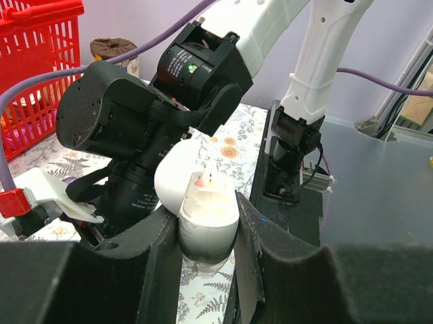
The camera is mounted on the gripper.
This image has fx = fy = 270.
Depth ordering question: the white oval shell at (204,206) in front of pixel (334,174) relative to the camera?
yes
depth of pixel (300,149)
I need it in centimetres. No need to be exact.
48
Judging from the image, how far is the white oval shell at (204,206) from pixel (85,35) (centimetres)? No need to be exact.
89
